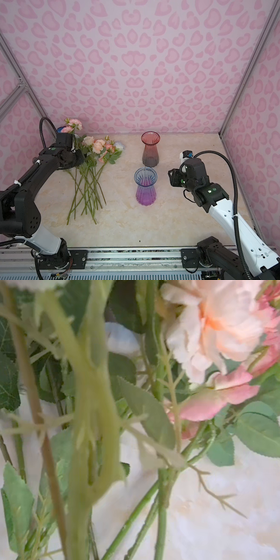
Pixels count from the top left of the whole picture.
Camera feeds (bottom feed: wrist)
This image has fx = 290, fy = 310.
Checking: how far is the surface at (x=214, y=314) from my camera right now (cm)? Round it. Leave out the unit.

18

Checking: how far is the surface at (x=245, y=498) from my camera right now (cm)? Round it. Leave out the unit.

29

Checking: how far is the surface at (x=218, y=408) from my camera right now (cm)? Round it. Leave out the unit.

23

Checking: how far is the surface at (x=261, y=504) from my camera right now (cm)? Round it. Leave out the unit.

30

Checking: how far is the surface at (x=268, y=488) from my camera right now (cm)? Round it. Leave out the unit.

30

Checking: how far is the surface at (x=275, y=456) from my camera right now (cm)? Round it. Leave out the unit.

28

